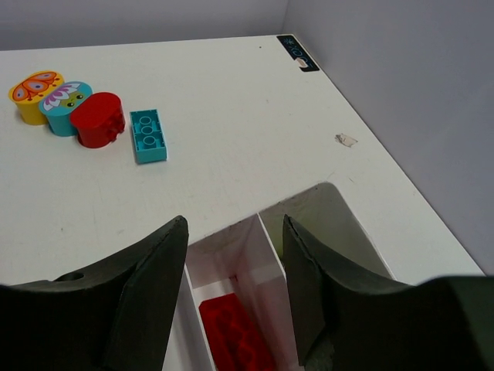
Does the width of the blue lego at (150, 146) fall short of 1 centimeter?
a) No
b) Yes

a)

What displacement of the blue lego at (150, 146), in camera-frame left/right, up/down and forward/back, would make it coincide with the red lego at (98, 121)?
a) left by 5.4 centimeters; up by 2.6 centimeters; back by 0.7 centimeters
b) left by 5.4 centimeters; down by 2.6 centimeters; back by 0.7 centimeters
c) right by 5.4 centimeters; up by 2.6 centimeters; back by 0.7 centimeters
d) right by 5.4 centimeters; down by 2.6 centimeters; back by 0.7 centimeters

a)

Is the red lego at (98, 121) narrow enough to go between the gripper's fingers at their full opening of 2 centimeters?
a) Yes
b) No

b)

